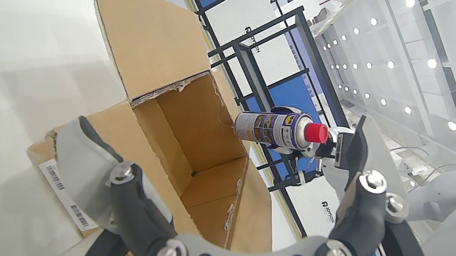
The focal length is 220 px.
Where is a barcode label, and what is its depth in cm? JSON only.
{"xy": [49, 170], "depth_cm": 24.9}
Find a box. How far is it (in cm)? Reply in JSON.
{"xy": [173, 124], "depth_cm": 54.7}
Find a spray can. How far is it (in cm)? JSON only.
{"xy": [295, 130], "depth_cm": 38.3}
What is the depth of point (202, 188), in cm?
47.8
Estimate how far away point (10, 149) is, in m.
0.234
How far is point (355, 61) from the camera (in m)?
6.356
